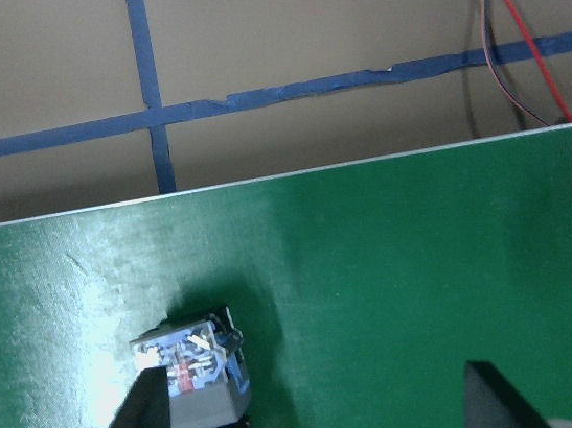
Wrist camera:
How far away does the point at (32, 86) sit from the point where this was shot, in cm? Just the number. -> 27.0
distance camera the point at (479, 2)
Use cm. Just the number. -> 24.6
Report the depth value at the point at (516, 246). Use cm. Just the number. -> 19.4
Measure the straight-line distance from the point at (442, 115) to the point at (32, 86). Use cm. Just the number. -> 22.7
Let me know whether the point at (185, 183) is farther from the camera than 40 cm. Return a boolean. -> false
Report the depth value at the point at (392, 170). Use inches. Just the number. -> 7.6
